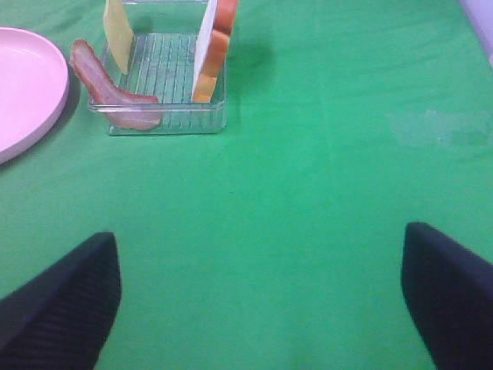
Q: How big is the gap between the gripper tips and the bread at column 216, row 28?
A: 32.8 centimeters from the fingertips.
